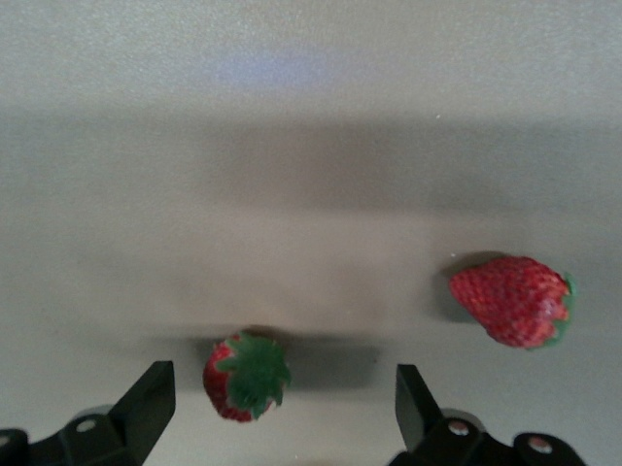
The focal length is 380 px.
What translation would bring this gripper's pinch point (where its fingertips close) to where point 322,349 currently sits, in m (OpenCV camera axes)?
(0.014, -0.012, -0.008)

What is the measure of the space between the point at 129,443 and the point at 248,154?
0.098 metres

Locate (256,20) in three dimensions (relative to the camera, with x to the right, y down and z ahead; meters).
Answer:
(-0.018, -0.066, 0.115)

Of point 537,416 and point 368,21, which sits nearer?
point 368,21

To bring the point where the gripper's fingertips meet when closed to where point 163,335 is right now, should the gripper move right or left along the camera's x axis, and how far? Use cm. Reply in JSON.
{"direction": "left", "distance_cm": 5.1}

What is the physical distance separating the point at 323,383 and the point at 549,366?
0.095m

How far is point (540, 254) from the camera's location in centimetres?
13.9

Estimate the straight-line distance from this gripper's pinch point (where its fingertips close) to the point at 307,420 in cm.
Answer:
2.6

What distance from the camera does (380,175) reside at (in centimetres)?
13.1

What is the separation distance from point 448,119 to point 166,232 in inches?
4.21

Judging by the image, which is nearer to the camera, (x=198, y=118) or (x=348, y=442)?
(x=198, y=118)

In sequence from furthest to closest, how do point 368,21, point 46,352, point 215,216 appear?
1. point 46,352
2. point 215,216
3. point 368,21

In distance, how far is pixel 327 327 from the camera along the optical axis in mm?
152

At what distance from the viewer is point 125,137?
128 millimetres

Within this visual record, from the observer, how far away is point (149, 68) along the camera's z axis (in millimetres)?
120

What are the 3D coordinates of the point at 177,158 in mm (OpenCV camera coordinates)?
(-47, -26, 130)

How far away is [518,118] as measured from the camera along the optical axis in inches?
4.85

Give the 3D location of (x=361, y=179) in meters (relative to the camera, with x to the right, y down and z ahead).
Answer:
(0.017, -0.019, 0.131)

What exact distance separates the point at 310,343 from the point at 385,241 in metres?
0.053

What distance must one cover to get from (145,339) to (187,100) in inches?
3.84

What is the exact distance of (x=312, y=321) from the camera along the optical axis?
151mm

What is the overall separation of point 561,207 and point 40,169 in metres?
0.186

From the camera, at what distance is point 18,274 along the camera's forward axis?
146 millimetres

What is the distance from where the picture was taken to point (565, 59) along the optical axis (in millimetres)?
117

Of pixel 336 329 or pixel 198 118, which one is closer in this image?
pixel 198 118

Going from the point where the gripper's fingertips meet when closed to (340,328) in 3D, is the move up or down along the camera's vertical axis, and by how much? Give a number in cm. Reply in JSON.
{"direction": "up", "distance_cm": 2.2}

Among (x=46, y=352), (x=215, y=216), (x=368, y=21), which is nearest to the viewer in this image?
(x=368, y=21)
